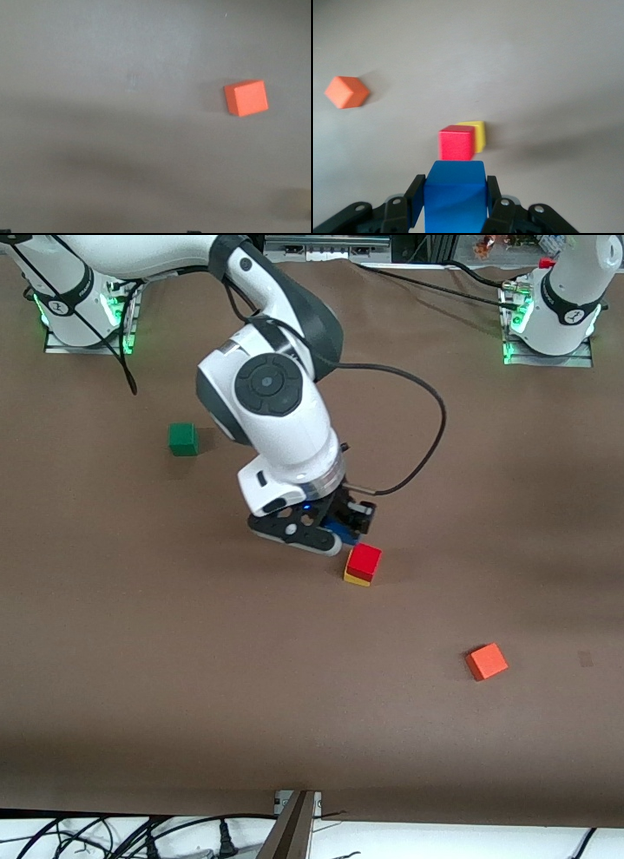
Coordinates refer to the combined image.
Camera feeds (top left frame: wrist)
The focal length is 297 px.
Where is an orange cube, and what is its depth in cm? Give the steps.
Position in the image: (247, 98)
Edge pixels: (243, 81), (249, 114)
Apparent size = √((249 − 243)² + (114 − 81)²) = 34 px
Physical size ≈ 5.7 cm
Distance = focal length × physical size / apparent size = 297 × 5.7 / 34 = 49.8 cm
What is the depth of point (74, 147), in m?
0.543
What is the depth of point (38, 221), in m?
0.570
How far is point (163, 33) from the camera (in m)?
0.506
